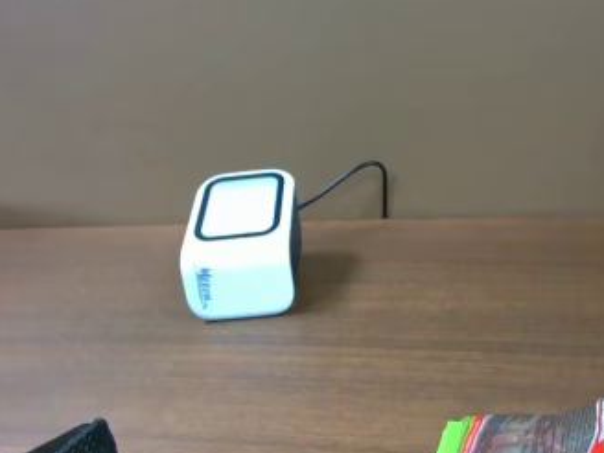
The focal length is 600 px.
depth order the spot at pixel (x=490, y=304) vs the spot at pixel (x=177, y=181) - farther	The spot at pixel (x=177, y=181)
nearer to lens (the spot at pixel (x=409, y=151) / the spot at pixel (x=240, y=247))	The spot at pixel (x=240, y=247)
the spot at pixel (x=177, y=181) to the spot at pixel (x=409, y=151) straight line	26.8cm
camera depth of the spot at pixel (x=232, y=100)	63.8cm
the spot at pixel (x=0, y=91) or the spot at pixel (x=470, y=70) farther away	The spot at pixel (x=0, y=91)
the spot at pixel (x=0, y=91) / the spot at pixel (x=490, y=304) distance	57.9cm
